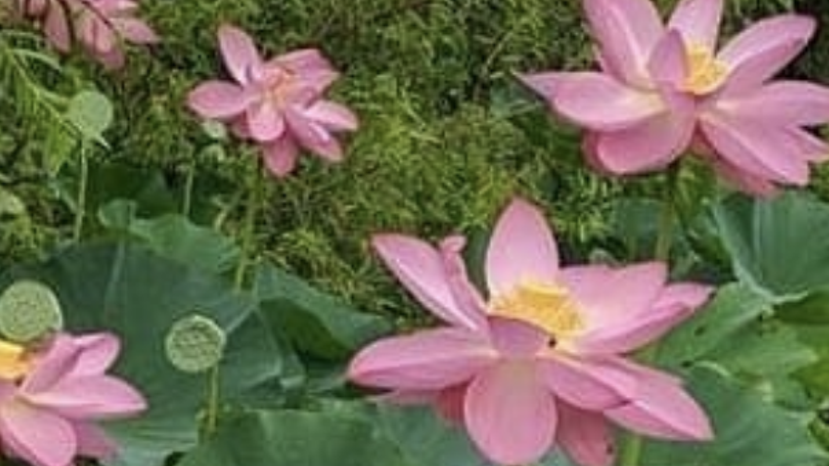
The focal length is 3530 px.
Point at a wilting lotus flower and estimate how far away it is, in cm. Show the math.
Location: (535, 347)
Edge pixels: (374, 341), (708, 419)
Span in the image = sqrt((708 - 374)^2 + (419 - 341)^2) = 343 px
Real span: about 24.6 cm
Depth = focal length * real span / span in the image = 3530 * 24.6 / 343 = 253.2 cm
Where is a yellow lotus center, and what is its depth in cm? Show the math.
Location: (540, 308)
Edge pixels: (492, 297), (584, 322)
Span in the image = sqrt((584 - 492)^2 + (322 - 297)^2) = 95 px
Real span: about 7.1 cm
Depth = focal length * real span / span in the image = 3530 * 7.1 / 95 = 263.8 cm
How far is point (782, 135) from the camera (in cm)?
291.1
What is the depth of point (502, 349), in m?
2.520
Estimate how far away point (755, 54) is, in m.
2.928
